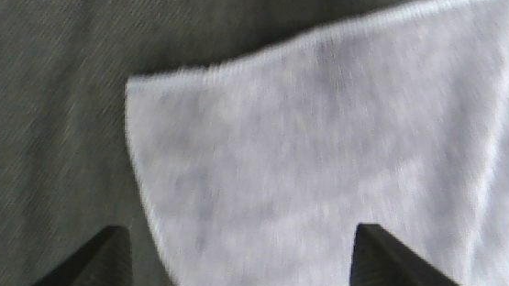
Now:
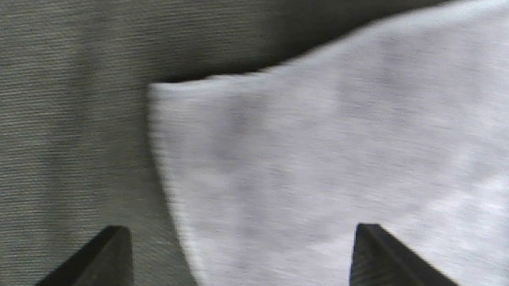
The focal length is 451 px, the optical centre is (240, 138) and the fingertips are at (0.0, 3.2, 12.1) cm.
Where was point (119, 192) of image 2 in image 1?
[94, 180]
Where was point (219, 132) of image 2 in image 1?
[183, 122]
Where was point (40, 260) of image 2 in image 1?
[18, 246]
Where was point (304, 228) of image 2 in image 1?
[254, 210]
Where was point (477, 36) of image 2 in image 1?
[392, 41]
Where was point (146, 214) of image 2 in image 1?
[117, 199]
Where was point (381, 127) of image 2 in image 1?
[317, 119]
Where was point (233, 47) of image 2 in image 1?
[197, 46]
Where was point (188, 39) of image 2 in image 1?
[158, 39]
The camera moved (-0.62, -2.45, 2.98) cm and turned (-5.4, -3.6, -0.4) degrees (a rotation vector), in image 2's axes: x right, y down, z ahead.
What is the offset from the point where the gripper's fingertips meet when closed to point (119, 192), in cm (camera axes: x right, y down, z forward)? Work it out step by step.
Same point in image 1: (94, 180)
Lens distortion: small
Corrected for the turn = (94, 180) rotated by (5.4, 3.6, 0.4) degrees = (125, 136)
Parallax in y = 136 - 192 = -56 px
Pixels from centre = 136 - 138 = -2 px
Depth = (focal length * move down - pixels from centre * move ahead) / parallax = (451 * (-2.45) - (-2) * 2.98) / (-56) = (-1104.95 - (-5.96)) / (-56) = -1098.99 / (-56) = 19.6 cm
Right of the camera = (x - centre x) * depth / focal length = (119 - 240) * 19.6 / 451 = -5.3 cm
Down from the camera = (y - centre y) * depth / focal length = (192 - 138) * 19.6 / 451 = 2.3 cm
Offset = (right, down, depth) - fingertips = (-5.3, 2.3, 19.6) - (0.0, 3.2, 12.1) = (-5.3, -0.9, 7.5) cm
Would the fingertips close on that exact spot? no
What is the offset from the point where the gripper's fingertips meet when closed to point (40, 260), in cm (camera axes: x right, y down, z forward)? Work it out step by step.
Same point in image 1: (18, 246)
Lens distortion: small
Corrected for the turn = (18, 246) rotated by (5.4, 3.6, 0.4) degrees = (55, 198)
Parallax in y = 198 - 260 = -62 px
Pixels from centre = 198 - 138 = 60 px
Depth = (focal length * move down - pixels from centre * move ahead) / parallax = (451 * (-2.45) - 60 * 2.98) / (-62) = (-1104.95 - 178.8) / (-62) = -1283.75 / (-62) = 20.7 cm
Right of the camera ~ -9.0 cm
Down from the camera ~ 5.5 cm
Offset = (right, down, depth) - fingertips = (-9.0, 5.5, 20.7) - (0.0, 3.2, 12.1) = (-9.0, 2.3, 8.6) cm
Would the fingertips close on that exact spot? no
